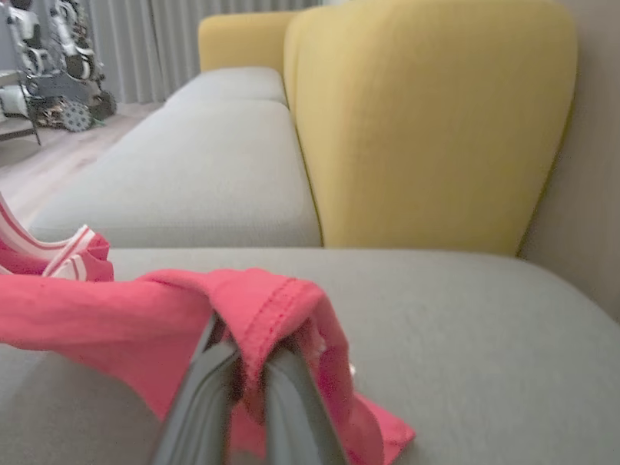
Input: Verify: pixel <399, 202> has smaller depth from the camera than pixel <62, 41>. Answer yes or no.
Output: Yes.
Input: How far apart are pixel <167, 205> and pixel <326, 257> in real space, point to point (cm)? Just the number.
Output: 34.4
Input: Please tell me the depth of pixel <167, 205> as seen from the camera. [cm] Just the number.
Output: 67.9
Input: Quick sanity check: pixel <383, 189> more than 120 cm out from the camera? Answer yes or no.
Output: No.
